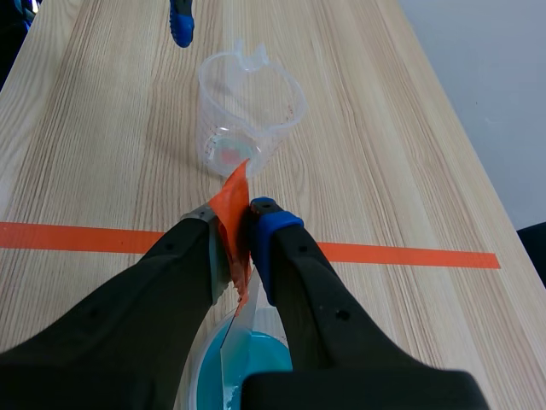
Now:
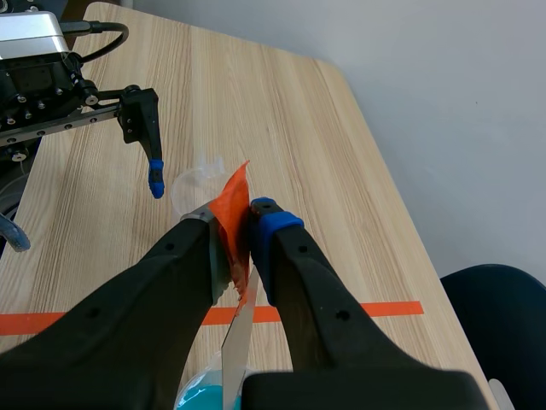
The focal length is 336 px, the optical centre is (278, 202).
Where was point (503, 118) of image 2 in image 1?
out of view
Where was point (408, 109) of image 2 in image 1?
[470, 43]
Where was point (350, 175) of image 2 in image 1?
[408, 104]
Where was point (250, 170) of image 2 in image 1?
[291, 85]
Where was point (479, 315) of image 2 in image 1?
out of view
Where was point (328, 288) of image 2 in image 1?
on the gripper
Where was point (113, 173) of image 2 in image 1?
[124, 69]
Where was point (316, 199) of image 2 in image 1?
[370, 126]
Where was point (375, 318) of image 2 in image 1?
[444, 268]
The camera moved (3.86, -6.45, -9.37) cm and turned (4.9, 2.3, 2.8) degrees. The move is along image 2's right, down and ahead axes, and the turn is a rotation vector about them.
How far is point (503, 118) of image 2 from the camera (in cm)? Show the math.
Same point in image 1: out of view, so can't triangulate
Depth by eye ≈ 76.9 cm
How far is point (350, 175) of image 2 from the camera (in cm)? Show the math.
Same point in image 1: (408, 104)
Lens distortion: small
Without the rotation = (408, 104) rotated by (-4.9, -2.3, -2.8) degrees = (386, 130)
Disparity in y = 130 - 175 = -45 px
Pixels from centre = 130 - 202 = -72 px
Depth = (focal length · move down - pixels from centre · move ahead) / disparity = (336 · (-6.45) - (-72) · (-9.37)) / (-45) = (-2167.2 - 674.64) / (-45) = -2841.84 / (-45) = 63.2 cm
